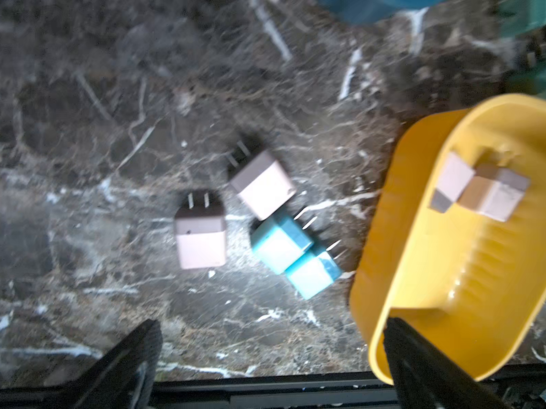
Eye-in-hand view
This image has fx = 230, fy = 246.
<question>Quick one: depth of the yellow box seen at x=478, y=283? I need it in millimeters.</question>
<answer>262 mm</answer>
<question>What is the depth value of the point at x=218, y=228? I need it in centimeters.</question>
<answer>18.8 cm</answer>
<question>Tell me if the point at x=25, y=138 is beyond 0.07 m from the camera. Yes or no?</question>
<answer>Yes</answer>
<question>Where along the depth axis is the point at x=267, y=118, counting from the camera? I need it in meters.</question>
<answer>0.196 m</answer>
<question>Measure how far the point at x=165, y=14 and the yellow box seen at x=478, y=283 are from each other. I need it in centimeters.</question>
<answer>38.7 cm</answer>
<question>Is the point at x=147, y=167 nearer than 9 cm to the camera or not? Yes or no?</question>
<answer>No</answer>
